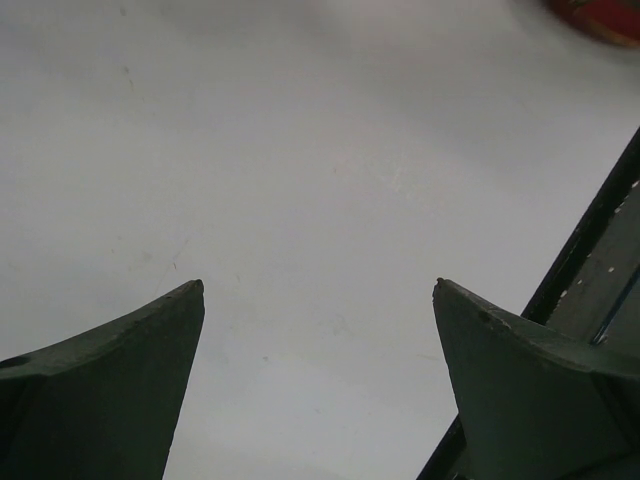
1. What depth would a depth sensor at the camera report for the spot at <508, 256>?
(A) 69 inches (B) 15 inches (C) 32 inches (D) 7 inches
B
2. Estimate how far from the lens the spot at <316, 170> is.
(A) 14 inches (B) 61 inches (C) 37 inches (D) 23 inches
A
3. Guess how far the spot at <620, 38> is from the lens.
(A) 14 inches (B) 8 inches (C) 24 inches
A
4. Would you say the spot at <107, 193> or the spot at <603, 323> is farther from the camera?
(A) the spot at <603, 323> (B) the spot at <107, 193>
A
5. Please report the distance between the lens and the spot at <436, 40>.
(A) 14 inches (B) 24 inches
A
